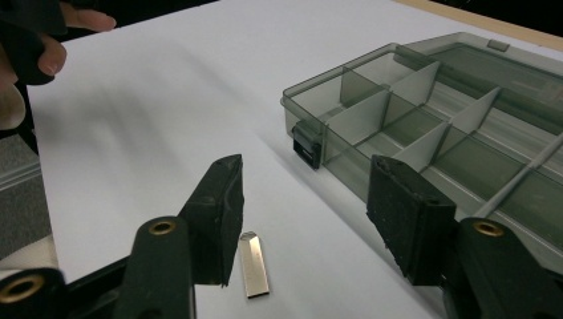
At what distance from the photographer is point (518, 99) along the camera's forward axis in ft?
0.665

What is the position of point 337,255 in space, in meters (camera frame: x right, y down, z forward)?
(0.034, 0.057, 0.170)

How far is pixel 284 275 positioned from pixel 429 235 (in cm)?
11.4

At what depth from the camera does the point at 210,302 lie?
0.512 feet

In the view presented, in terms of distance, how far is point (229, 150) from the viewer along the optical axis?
0.236 metres

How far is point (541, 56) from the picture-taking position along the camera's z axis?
294mm

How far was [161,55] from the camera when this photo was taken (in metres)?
0.359

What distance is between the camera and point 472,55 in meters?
0.312

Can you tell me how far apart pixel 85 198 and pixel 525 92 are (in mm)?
382

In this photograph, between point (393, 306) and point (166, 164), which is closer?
point (393, 306)

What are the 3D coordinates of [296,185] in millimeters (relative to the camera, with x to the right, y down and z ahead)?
(11, 19, 208)

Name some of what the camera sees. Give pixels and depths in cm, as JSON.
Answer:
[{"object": "small USB stick", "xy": [254, 263], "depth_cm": 16.9}]

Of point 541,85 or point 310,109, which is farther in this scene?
point 541,85

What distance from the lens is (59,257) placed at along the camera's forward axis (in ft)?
0.586

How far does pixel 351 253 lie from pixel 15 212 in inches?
52.06

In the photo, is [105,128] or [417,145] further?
[105,128]

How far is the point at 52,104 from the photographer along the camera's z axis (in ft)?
0.972

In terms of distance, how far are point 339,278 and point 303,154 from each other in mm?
93
